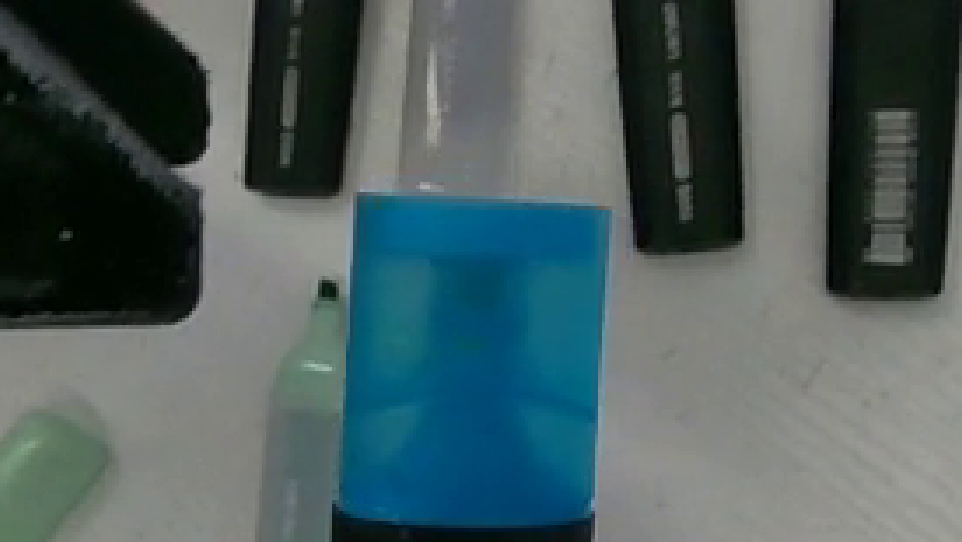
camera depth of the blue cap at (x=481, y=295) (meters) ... 0.133
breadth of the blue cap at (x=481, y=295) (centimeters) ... 2.5
